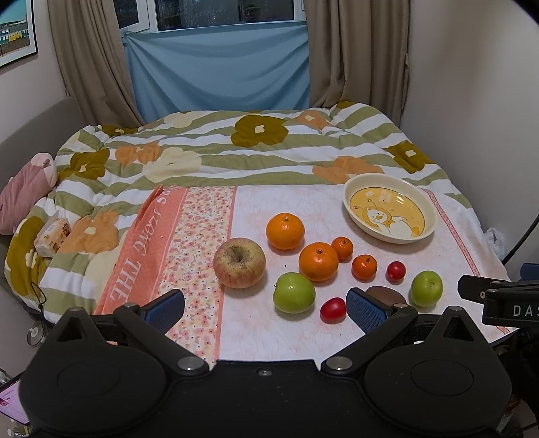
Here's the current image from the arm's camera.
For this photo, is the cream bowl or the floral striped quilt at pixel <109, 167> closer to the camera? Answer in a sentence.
Of the two, the cream bowl and the floral striped quilt, the one nearest the camera is the cream bowl.
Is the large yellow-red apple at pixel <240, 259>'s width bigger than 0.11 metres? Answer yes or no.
no
